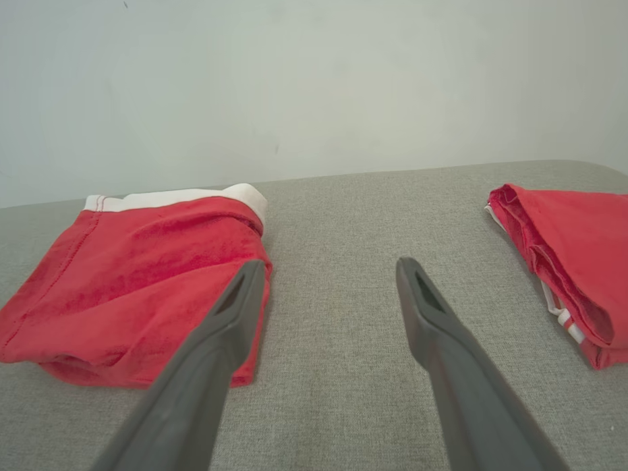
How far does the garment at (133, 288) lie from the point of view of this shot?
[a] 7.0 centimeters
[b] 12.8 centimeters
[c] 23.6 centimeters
c
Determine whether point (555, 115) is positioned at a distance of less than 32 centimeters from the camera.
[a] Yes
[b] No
b
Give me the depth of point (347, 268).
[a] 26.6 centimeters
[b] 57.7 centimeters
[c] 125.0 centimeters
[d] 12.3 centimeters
a
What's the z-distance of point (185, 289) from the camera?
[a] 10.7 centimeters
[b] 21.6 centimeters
b
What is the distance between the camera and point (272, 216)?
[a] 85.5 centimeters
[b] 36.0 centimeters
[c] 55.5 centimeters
b
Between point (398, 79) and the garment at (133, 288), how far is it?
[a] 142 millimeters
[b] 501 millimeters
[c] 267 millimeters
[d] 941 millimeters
b
